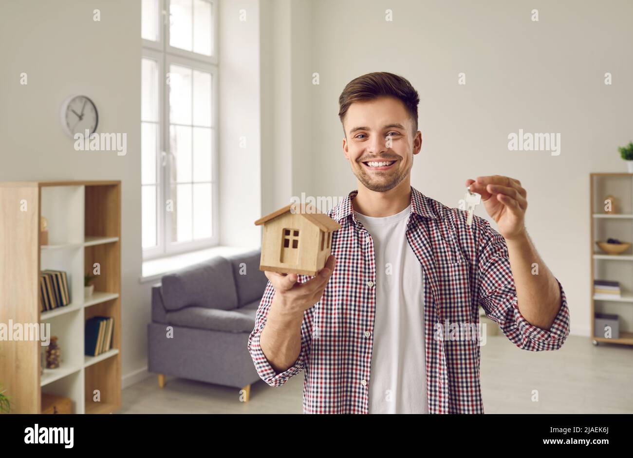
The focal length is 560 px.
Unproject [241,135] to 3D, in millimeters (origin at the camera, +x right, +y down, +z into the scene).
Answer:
(-744, -925, 5559)

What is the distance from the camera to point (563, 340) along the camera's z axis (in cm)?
127

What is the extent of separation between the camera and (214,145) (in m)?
5.62

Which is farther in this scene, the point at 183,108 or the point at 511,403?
the point at 183,108

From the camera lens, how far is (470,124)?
5594mm

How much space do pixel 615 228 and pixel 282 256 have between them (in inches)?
194

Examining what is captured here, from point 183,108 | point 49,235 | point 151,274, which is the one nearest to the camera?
point 49,235

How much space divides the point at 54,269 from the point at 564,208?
441cm

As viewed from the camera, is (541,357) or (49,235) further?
(541,357)

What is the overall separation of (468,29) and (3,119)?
13.9ft

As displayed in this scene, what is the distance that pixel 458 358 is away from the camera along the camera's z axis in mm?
1302

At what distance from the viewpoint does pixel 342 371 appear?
1.30 meters

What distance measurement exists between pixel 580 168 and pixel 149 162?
3.91m

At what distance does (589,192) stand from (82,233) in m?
4.38

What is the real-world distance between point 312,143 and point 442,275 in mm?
5052

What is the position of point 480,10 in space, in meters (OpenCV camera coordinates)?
(1.59, -2.12, 5.47)

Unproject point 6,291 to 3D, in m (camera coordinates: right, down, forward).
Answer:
(-1.65, 0.33, 2.99)

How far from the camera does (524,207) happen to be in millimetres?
1109

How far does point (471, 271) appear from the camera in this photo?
4.45 ft

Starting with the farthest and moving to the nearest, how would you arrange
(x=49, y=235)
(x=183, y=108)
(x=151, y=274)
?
(x=183, y=108) → (x=151, y=274) → (x=49, y=235)

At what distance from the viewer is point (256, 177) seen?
5.51 meters

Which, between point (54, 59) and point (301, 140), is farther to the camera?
point (301, 140)

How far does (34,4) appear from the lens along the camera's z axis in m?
3.30
